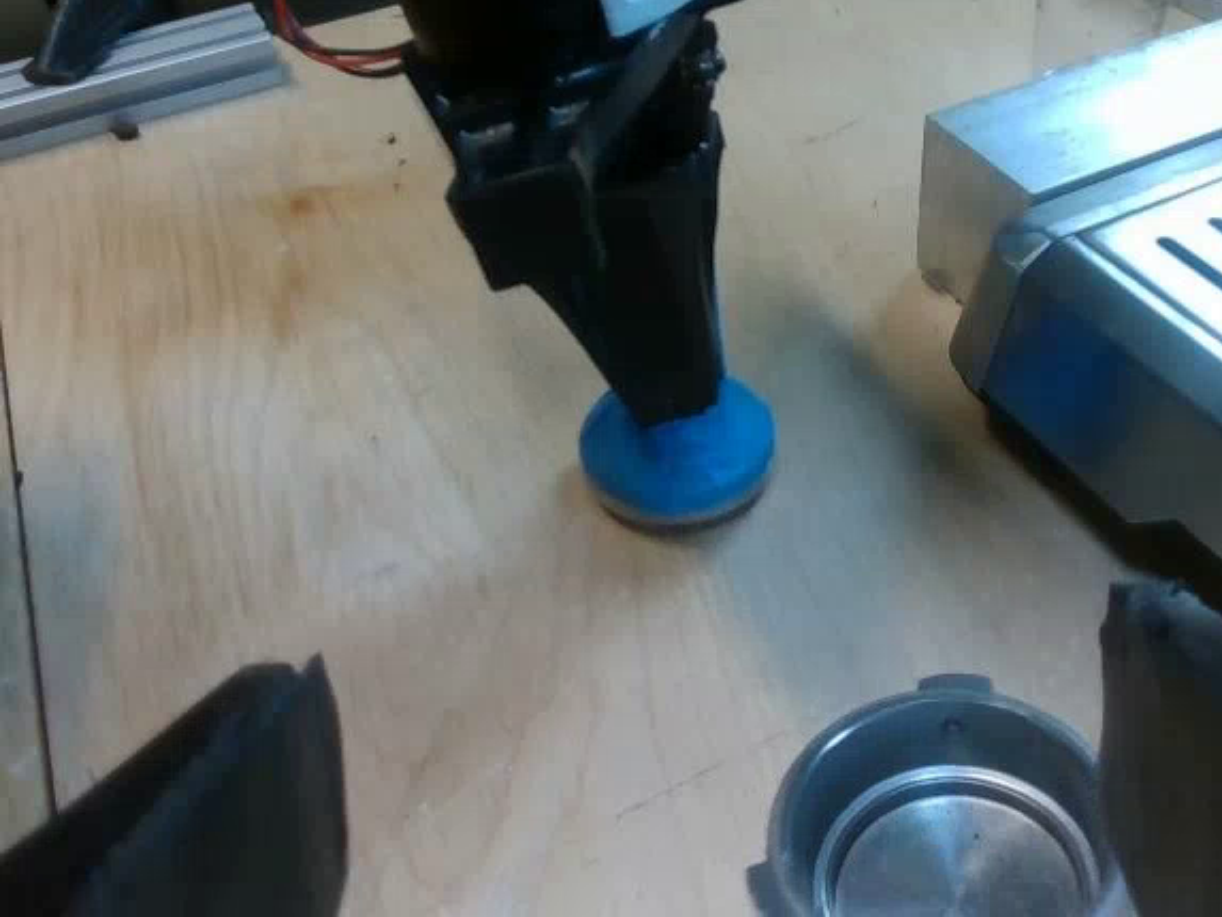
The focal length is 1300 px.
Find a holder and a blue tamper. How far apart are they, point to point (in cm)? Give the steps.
Holder: at (937, 841), depth ≈ 23.9 cm
Blue tamper: at (677, 453), depth ≈ 31.9 cm
Gap in the image plane ≈ 8.5 cm
Depth gap = 31.9 - 23.9 = 8.0 cm
Distance = √(gap in the image plane² + depth gap²) = √(8.5² + 8.0²) = 11.7 cm
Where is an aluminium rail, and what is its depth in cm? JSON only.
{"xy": [148, 56], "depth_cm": 50.8}
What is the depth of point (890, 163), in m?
0.45
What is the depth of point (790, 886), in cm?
22.1
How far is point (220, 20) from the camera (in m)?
0.53
